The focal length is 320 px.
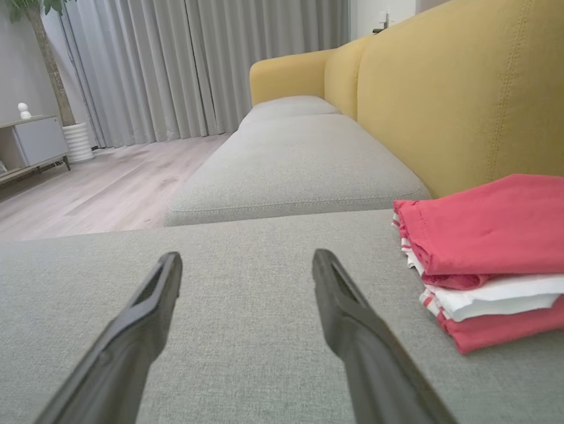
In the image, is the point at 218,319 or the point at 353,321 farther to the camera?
the point at 218,319

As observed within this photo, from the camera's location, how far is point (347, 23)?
331.4 cm

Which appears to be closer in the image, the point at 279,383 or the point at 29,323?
the point at 279,383

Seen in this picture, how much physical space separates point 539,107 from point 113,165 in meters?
2.91

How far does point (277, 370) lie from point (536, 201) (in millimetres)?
255

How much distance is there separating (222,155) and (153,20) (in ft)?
10.44

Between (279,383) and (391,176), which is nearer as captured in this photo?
(279,383)

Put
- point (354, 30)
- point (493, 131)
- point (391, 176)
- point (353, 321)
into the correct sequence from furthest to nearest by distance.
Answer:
1. point (354, 30)
2. point (391, 176)
3. point (493, 131)
4. point (353, 321)

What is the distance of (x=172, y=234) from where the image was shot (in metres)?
0.43

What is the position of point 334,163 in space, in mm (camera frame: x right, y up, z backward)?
(112, 103, -728)

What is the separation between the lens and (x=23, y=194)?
7.163 feet

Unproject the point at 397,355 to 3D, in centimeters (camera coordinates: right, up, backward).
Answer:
(2.5, -3.1, -7.0)

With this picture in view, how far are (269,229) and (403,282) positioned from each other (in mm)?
178

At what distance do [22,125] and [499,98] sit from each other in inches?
113.92

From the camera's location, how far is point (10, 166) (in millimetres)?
2264

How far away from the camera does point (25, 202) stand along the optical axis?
1.96m

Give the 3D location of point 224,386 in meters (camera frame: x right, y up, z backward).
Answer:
(-0.037, -0.113, -0.199)

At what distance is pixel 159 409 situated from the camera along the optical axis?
0.19m

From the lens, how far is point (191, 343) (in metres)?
0.23

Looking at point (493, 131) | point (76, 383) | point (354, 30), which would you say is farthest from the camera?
point (354, 30)

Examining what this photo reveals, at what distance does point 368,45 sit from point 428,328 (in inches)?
59.02

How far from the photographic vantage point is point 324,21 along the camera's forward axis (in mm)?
3344

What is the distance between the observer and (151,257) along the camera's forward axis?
35.9 centimetres
